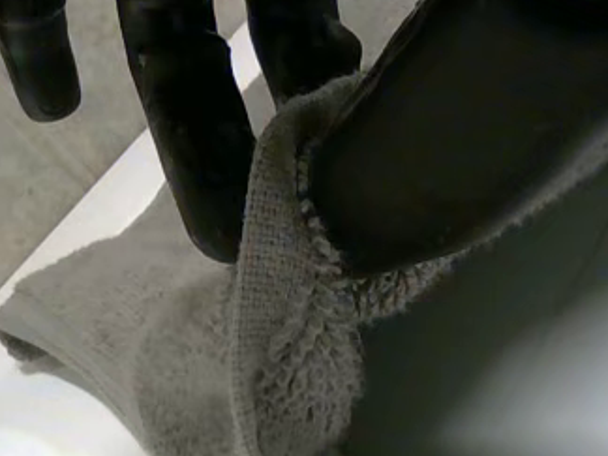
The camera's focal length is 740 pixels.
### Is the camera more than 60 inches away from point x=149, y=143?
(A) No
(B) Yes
A

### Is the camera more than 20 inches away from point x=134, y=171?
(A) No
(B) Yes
B

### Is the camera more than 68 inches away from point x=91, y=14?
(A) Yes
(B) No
B

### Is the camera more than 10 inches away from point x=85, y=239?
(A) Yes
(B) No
A

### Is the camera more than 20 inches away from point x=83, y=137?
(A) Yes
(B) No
A

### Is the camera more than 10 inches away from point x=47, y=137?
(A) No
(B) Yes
B

